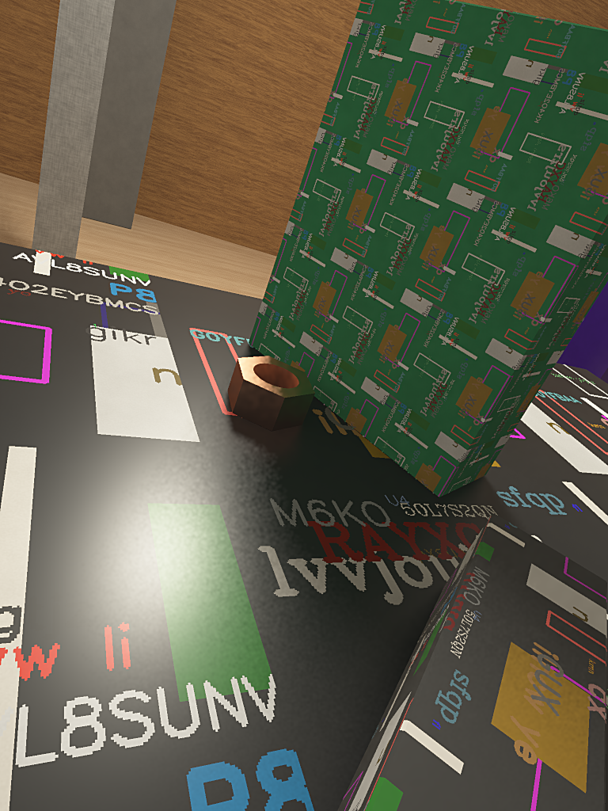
[request] What's the length of the vector from the surface at <338, 119> to the nut at <267, 397>?
[reply] 15.3 centimetres
[request] Range to the nut at <267, 397>?
[reply] 26.3 centimetres
[request] Find the depth of the surface at <291, 192>.
[reply] 303.8 centimetres
[request] What is the distance between the camera and the surface at <490, 208>?
[reply] 23.6 centimetres
